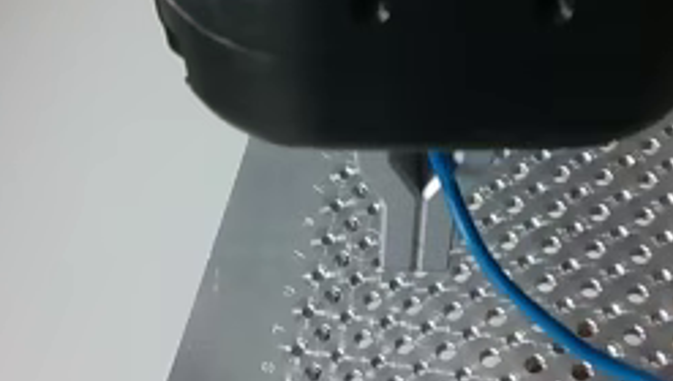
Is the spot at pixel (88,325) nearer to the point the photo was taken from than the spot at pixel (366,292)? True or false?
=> False.
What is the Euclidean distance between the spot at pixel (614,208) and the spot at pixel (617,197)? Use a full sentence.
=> The real-world distance between the spot at pixel (614,208) and the spot at pixel (617,197) is approximately 0.007 meters.
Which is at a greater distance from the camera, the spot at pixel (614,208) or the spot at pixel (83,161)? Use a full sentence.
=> Comparing the spot at pixel (83,161) and the spot at pixel (614,208), the more distant object is the spot at pixel (83,161).
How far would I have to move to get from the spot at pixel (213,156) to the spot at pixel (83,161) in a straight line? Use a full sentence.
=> The straight-line distance between the spot at pixel (213,156) and the spot at pixel (83,161) is 0.230 meters.
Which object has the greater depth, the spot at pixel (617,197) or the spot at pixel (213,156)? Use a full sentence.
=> Between the spot at pixel (617,197) and the spot at pixel (213,156), the object deeper in the scene is the spot at pixel (213,156).
